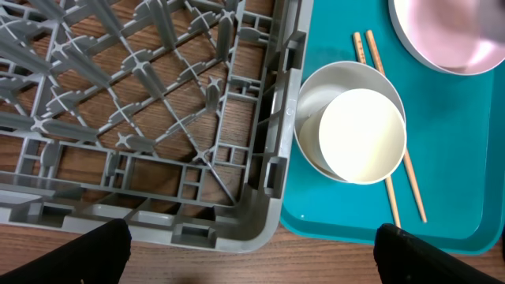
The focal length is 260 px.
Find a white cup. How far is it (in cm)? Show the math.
Position in the image: (353, 133)
Endpoints: (329, 102), (385, 177)
Apparent size = sqrt((385 - 329)**2 + (177 - 102)**2) = 94 px
Actual size ~ 7.7 cm
Depth = focal length * actual size / apparent size = 260 * 7.7 / 94 = 21.3 cm
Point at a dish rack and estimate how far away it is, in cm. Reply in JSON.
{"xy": [48, 201], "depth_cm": 17.6}
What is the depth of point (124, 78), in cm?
25.9
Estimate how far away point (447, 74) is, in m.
0.326
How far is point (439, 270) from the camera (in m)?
0.064
